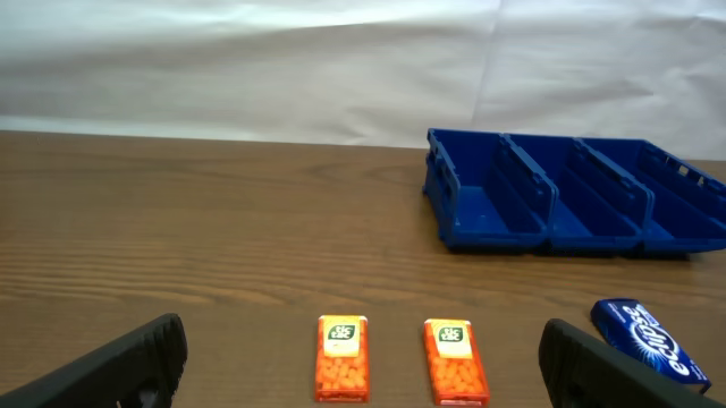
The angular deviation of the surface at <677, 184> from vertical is 3°.
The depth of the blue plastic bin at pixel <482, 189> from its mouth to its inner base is 0.08 meters.
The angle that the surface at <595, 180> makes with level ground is 89°.
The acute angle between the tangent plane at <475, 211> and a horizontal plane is 2°.
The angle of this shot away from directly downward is 57°.
